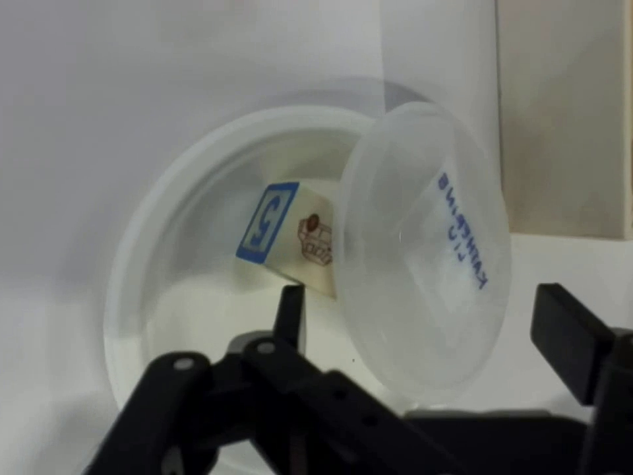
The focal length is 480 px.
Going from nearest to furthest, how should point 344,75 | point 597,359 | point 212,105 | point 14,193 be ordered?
point 597,359
point 14,193
point 212,105
point 344,75

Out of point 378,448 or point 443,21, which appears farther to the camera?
point 443,21

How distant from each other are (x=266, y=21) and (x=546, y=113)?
0.128 m

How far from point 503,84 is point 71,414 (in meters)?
0.225

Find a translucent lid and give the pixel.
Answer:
(421, 244)

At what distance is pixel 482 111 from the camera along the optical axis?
0.749 feet

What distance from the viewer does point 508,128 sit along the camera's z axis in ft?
0.757

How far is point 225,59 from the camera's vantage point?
0.564 ft

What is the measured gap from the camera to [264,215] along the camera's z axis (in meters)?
0.169

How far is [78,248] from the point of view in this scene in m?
0.155

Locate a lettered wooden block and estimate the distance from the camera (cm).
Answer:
[291, 230], 15.8 cm

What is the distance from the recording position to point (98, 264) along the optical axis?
157 millimetres

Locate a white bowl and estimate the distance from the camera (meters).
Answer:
(122, 297), 0.153 meters

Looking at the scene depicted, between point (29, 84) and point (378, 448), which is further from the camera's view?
point (29, 84)

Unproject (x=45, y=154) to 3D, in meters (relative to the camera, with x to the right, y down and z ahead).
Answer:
(-0.082, -0.025, 0.149)

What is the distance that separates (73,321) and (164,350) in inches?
1.15

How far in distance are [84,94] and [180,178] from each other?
3.8cm

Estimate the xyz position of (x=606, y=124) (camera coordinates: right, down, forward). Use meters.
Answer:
(0.115, -0.045, 0.188)

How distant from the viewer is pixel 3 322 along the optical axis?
0.482 ft

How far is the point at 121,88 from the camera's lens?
158 millimetres
